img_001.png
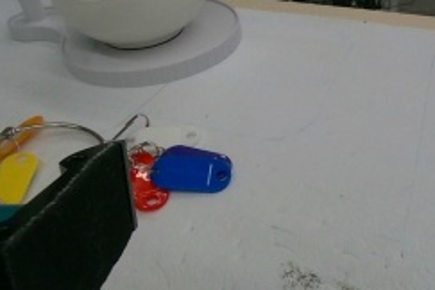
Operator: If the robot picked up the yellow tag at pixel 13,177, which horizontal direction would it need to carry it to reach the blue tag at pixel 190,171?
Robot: Right.
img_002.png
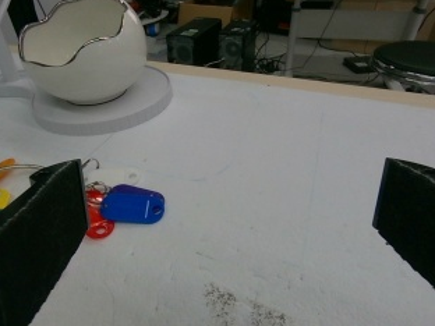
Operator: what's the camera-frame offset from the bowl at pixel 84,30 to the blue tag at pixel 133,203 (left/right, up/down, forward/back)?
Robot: 0.091 m to the right; 0.189 m down; 0.146 m back.
